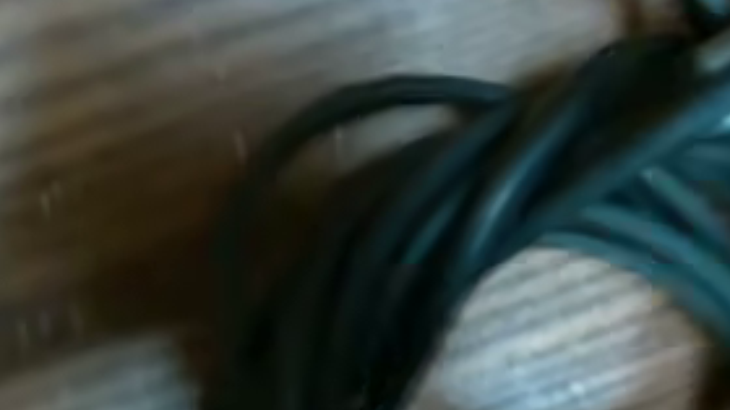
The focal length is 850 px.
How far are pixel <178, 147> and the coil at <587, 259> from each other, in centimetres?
That's roughly 5.9 centimetres.
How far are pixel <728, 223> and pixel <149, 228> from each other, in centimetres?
That's roughly 7.6 centimetres.
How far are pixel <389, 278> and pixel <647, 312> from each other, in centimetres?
That's roughly 4.2 centimetres.
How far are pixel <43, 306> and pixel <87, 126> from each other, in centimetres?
That's roughly 2.5 centimetres.
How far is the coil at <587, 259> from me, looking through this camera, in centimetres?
About 12.2 centimetres from the camera.
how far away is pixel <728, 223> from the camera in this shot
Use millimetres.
117 millimetres or so.
